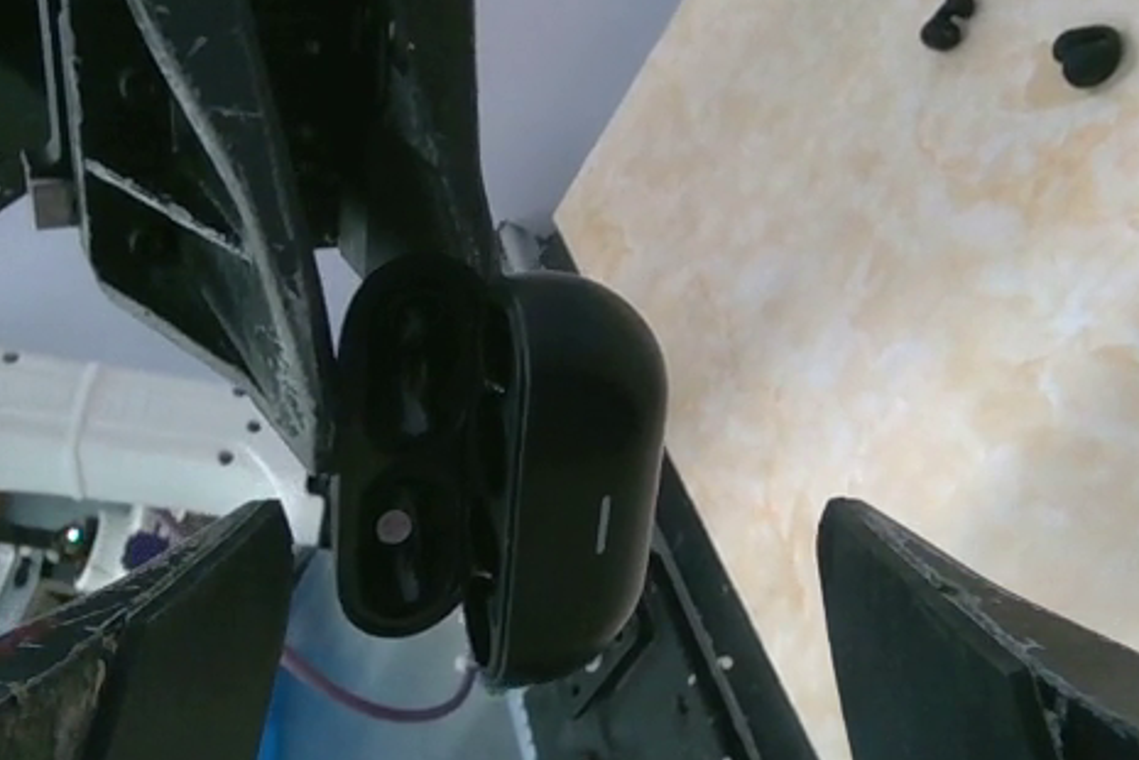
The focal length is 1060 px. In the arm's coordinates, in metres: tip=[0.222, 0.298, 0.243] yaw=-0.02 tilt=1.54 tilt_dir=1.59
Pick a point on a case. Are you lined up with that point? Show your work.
Case: at (505, 471)
Going straight down, the gripper lands at: (555, 521)
Gap right in the picture ~ 0.002 m
Gap up in the picture ~ 0.004 m
Picture right, in the arm's axes = (cos(yaw), sin(yaw)) = (cos(-0.02), sin(-0.02)) = (1.000, -0.020)
Picture up, in the arm's axes = (-sin(yaw), cos(yaw)) = (0.020, 1.000)
Move = gap right * picture right + gap up * picture up = 0.002 * (1.000, -0.020) + 0.004 * (0.020, 1.000) = (0.002, 0.004) m
New position = tip + move = (0.222, 0.298) + (0.002, 0.004) = (0.224, 0.302) m
Distance to move = sqrt(0.002**2 + 0.004**2) = 0.004 m
Lined up (within 0.02 m)? 0.004 < 0.02, so yes
